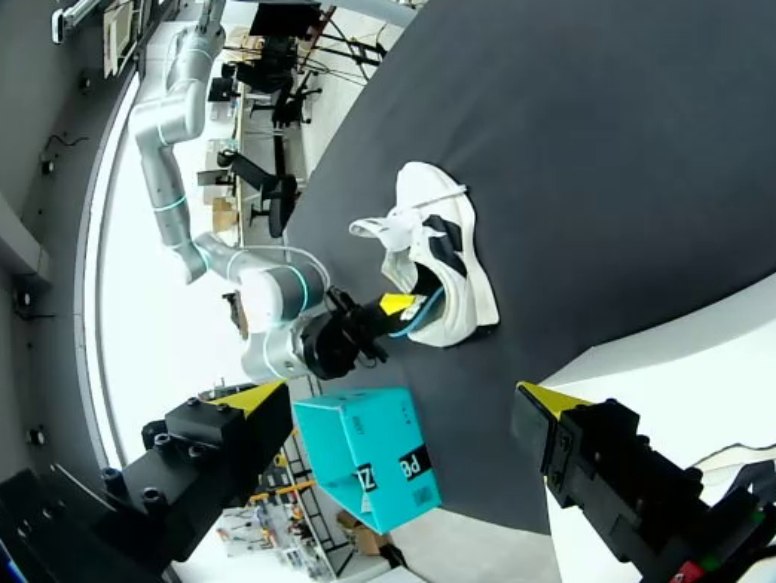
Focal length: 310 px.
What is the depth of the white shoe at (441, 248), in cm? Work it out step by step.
Real size ≈ 13.9 cm
Opposite edges: (388, 279), (473, 231)
Apparent size = √((473 − 388)² + (279 − 231)²) = 98 px
Distance from the camera = focal length × real size ÷ apparent size = 310 × 13.9 ÷ 98 = 44.0 cm
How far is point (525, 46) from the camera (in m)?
0.331
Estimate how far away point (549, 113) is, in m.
0.325
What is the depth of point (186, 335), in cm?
263.0
